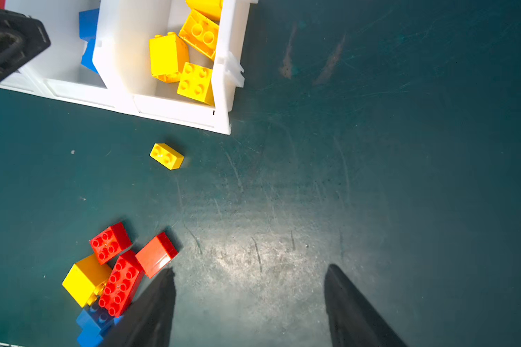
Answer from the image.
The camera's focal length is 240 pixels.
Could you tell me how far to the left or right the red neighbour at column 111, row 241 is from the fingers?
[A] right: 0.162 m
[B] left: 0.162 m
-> B
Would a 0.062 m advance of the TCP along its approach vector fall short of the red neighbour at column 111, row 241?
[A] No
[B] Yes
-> B
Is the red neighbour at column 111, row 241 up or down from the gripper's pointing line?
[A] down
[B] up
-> A
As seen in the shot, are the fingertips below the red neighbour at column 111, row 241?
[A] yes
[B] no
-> A
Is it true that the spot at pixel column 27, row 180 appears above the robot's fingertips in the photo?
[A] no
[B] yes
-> B
